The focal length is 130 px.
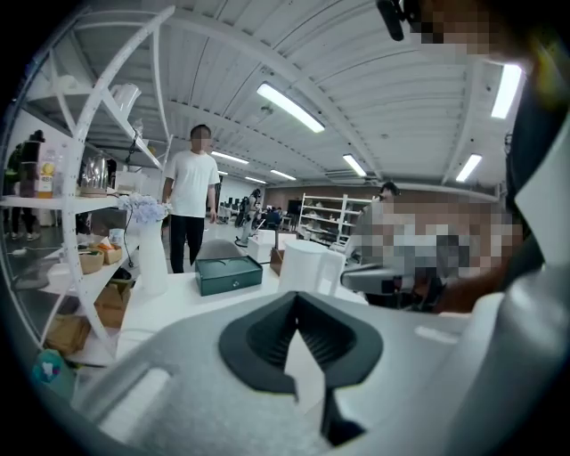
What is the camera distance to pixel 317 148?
10.800ft

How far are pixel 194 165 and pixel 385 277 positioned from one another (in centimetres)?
157.7

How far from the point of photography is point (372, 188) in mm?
4084

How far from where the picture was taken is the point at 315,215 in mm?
5071

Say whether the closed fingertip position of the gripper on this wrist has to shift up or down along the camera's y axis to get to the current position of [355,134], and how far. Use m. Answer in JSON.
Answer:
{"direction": "up", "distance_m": 1.853}

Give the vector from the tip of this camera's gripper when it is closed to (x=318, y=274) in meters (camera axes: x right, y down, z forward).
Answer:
(0.073, 0.090, 0.269)

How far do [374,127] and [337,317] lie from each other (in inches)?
118.90

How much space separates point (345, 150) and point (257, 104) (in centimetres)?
234.0

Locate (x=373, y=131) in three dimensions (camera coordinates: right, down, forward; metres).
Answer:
(1.579, -1.816, 2.014)

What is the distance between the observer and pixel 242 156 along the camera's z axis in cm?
458.7

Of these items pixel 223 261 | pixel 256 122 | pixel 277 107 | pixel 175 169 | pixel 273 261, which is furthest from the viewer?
pixel 256 122

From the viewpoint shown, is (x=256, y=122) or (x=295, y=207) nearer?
(x=256, y=122)

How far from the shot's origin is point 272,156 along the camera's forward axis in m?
4.299

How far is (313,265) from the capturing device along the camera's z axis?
1.203 ft

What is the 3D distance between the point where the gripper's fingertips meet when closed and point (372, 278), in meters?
0.122

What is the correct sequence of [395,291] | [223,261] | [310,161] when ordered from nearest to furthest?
[395,291], [223,261], [310,161]

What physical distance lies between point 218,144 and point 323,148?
10.841ft

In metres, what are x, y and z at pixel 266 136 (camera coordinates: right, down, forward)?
(-0.614, -2.280, 3.025)

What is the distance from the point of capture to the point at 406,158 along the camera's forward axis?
2.460 metres

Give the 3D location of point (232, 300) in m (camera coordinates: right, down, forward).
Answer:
(-0.196, 0.252, 0.400)

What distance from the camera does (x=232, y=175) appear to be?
17.934 ft

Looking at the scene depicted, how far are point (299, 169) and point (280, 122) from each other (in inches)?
110.40

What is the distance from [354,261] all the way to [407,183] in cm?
287.2

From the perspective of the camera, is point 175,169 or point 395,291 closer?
point 395,291

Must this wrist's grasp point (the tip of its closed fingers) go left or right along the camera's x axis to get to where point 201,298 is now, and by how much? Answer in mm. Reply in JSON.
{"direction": "left", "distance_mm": 301}

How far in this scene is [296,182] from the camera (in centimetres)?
586.2

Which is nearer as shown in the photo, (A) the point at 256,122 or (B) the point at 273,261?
(B) the point at 273,261
